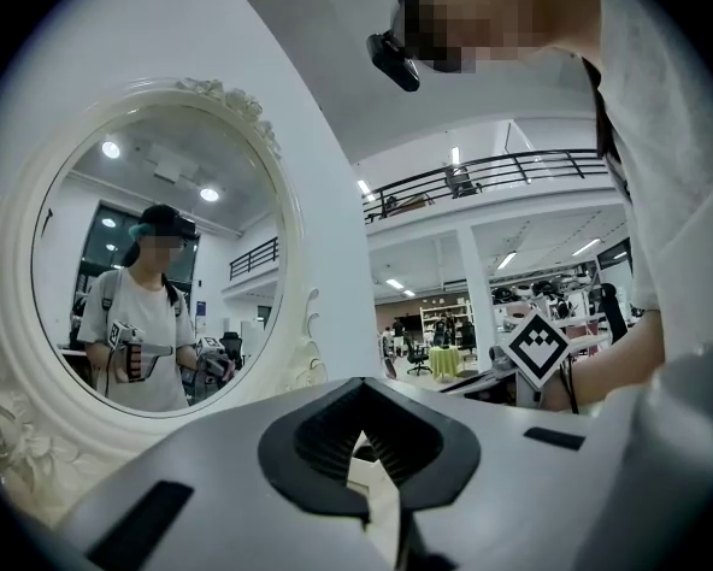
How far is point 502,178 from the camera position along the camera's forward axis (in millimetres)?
2644

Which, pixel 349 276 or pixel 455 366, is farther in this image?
pixel 455 366

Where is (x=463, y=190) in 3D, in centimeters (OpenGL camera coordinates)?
(188.3, 169.0, -273.9)

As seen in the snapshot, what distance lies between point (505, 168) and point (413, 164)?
210.9 centimetres

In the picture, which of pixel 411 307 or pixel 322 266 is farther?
pixel 411 307

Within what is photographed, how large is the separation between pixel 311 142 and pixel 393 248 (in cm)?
276.5

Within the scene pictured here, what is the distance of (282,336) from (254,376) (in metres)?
0.094

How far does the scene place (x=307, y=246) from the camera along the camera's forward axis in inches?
18.13

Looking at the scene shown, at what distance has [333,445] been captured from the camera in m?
0.072

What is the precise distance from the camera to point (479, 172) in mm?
2842

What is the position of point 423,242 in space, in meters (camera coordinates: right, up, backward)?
(1.169, 0.754, -3.027)

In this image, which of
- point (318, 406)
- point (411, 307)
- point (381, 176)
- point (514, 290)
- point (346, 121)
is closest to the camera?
point (318, 406)

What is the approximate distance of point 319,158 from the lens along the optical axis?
2.120 ft

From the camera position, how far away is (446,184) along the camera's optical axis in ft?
9.826

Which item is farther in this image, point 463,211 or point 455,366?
point 455,366

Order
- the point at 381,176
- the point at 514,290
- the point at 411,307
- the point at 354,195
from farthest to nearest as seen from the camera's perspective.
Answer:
the point at 411,307 → the point at 381,176 → the point at 514,290 → the point at 354,195

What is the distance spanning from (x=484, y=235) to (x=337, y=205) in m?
3.144

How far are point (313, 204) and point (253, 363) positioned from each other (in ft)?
1.538

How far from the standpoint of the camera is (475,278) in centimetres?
233.0

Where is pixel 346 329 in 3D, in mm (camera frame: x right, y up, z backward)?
(-35, -149, -604)

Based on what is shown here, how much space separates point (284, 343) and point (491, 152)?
576.6 centimetres

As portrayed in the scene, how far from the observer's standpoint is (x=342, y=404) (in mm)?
81

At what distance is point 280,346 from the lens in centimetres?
33.1
